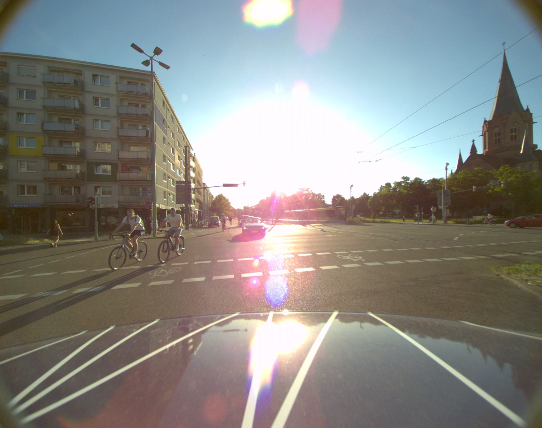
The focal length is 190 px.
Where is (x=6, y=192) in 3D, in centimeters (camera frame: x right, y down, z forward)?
(-3483, -306, 2493)

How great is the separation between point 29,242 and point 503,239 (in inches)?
1152

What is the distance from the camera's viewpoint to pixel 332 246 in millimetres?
9245

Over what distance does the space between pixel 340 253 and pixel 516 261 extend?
536 centimetres

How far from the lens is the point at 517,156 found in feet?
238

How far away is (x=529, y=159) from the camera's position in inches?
2564

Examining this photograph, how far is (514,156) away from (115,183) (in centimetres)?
12452

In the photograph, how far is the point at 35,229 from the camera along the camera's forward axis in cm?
2457

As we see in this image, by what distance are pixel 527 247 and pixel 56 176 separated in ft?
129

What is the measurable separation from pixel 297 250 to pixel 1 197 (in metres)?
33.9

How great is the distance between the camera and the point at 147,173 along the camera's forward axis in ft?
79.2

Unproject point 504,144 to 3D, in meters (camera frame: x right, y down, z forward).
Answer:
(91.33, -27.93, 74.78)

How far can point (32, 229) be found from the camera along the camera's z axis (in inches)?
959

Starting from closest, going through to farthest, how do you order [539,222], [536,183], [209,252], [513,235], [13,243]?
[209,252], [13,243], [513,235], [539,222], [536,183]

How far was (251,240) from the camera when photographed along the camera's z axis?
12.5m

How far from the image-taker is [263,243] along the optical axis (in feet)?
35.4

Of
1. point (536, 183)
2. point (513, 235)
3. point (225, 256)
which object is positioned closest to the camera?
point (225, 256)

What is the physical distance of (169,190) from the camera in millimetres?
31575

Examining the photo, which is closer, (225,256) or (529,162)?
(225,256)

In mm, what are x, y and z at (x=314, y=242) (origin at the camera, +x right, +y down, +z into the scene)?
(2368, 1484, 10587)

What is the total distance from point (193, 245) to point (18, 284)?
5.92 metres

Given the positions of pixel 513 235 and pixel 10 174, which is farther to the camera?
pixel 10 174
